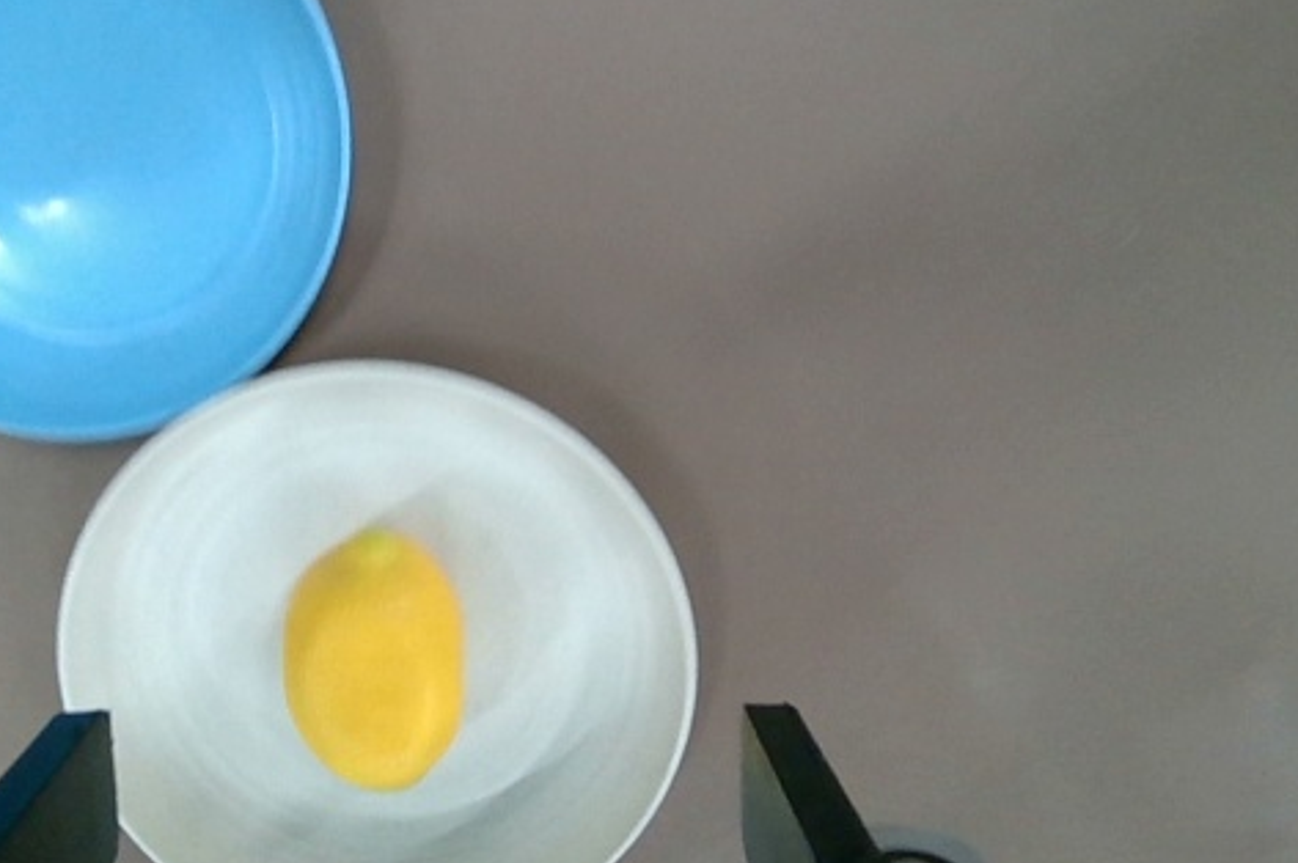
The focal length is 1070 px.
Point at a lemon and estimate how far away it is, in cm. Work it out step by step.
Location: (378, 658)
Endpoints: (375, 529), (375, 790)
Size in the image = 790 - 529 = 261 px
Physical size ≈ 8.3 cm
Distance = focal length · physical size / size in the image = 1070 · 8.3 / 261 = 34.0 cm
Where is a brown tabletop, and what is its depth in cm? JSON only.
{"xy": [930, 86], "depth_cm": 35.4}
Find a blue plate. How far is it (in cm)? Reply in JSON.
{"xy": [26, 116], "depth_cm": 35.2}
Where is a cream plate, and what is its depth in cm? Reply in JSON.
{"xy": [578, 531], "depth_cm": 36.4}
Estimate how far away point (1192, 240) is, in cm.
36.0
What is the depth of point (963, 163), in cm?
35.9
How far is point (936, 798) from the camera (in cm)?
39.5
